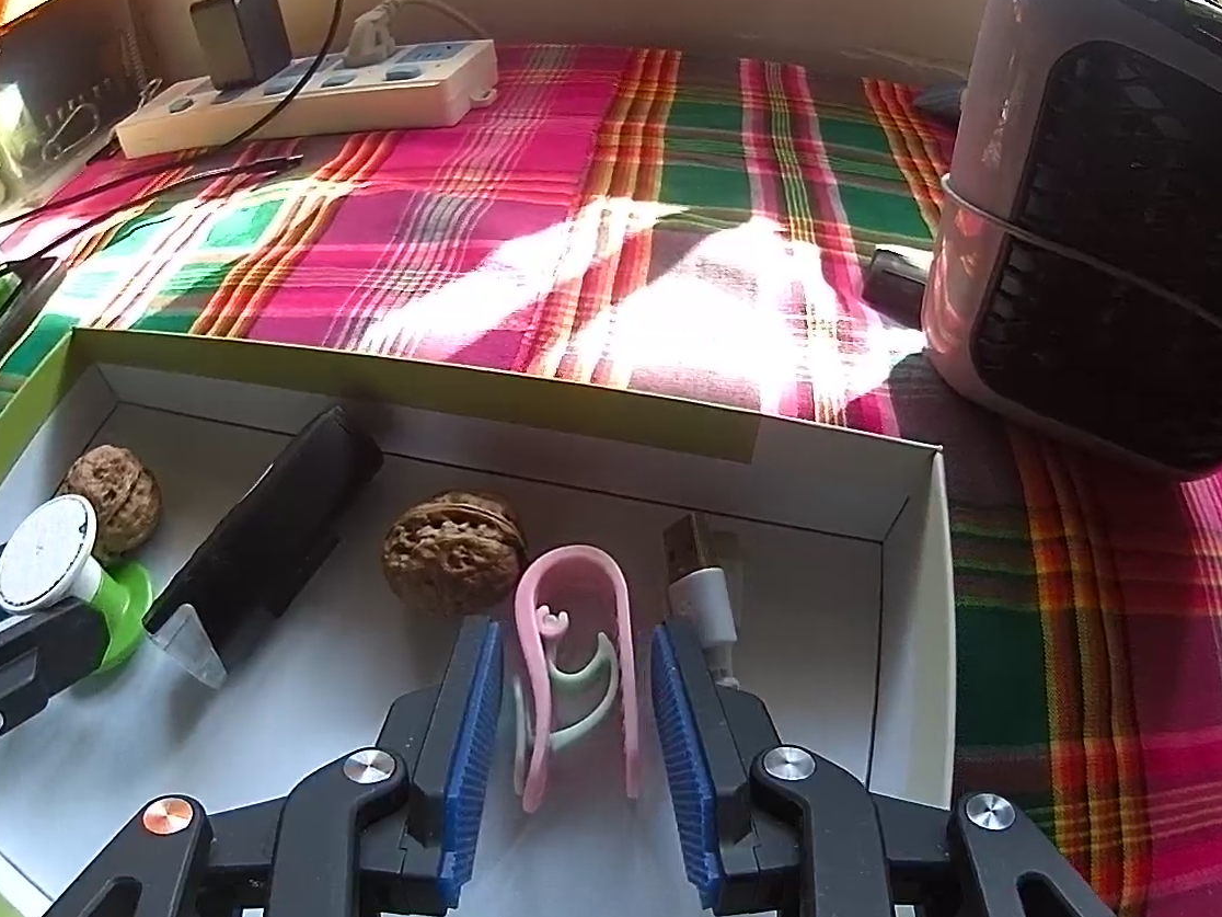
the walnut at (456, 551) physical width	29 millimeters
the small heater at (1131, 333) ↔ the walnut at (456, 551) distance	166 millimeters
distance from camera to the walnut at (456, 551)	126 millimeters
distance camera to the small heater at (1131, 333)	119 millimeters
